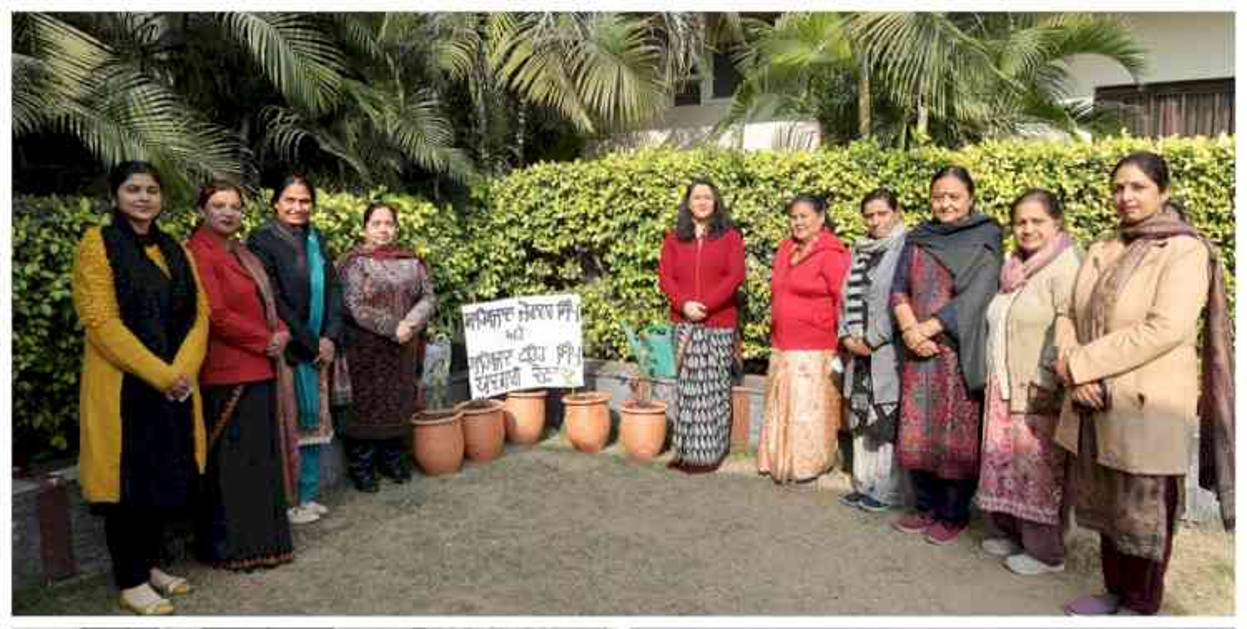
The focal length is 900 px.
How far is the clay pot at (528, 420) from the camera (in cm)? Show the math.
Edge pixels: (525, 391), (525, 444)
Real span ≈ 36.4 cm
Span in the image = 444 − 391 = 53 px
Distance = focal length × real span / span in the image = 900 × 36.4 / 53 = 618.1 cm
